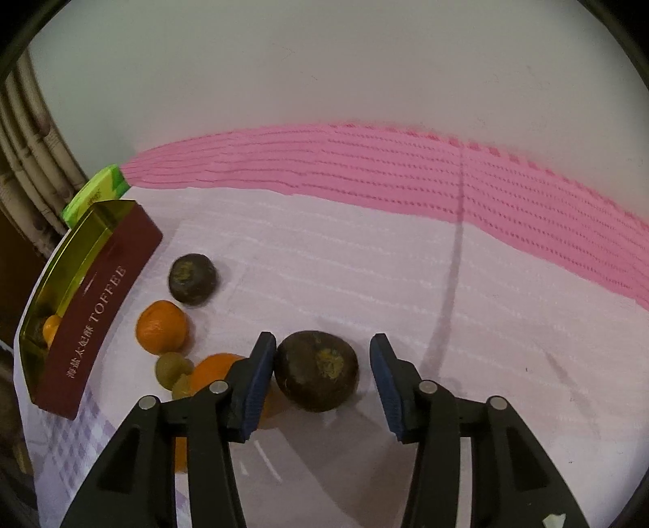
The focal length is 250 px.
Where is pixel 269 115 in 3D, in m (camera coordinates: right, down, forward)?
(-0.076, -0.229, 0.301)

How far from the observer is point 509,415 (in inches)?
2.13

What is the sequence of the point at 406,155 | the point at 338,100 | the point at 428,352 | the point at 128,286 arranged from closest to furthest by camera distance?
the point at 428,352
the point at 128,286
the point at 406,155
the point at 338,100

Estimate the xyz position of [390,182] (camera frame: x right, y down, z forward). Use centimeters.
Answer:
(5.9, -8.3, 20.6)

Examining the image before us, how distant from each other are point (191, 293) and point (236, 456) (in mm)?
109

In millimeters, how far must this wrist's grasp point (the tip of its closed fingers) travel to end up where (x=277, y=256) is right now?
78

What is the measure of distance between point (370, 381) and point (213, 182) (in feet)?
0.862

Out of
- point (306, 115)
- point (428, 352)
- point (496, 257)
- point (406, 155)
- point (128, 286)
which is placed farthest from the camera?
point (306, 115)

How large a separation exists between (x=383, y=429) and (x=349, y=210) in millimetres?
155

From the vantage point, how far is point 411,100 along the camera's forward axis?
0.220m

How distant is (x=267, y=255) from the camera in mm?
180

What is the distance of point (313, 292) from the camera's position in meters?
0.157

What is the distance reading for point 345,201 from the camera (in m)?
0.199

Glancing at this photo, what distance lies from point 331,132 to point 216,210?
16.4 centimetres

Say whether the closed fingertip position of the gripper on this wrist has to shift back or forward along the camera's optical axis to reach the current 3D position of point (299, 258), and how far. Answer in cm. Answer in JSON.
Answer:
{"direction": "forward", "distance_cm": 4.5}

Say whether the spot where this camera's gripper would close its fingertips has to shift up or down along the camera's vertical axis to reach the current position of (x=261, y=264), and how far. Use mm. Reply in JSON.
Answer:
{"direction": "up", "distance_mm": 44}

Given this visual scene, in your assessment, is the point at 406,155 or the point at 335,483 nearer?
the point at 335,483

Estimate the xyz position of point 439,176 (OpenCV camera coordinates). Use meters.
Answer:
(0.108, -0.092, 0.200)

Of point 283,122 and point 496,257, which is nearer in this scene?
point 496,257

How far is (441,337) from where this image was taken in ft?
0.412

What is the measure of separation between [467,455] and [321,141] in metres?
0.311

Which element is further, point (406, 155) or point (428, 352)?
point (406, 155)

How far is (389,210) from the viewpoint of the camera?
0.612 feet

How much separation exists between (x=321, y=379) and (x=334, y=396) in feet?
0.040

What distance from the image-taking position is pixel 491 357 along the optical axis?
0.369 ft

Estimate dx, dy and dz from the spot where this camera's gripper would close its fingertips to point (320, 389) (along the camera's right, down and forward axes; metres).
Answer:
(-0.002, 0.010, -0.035)

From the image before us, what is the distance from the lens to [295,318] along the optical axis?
0.149 meters
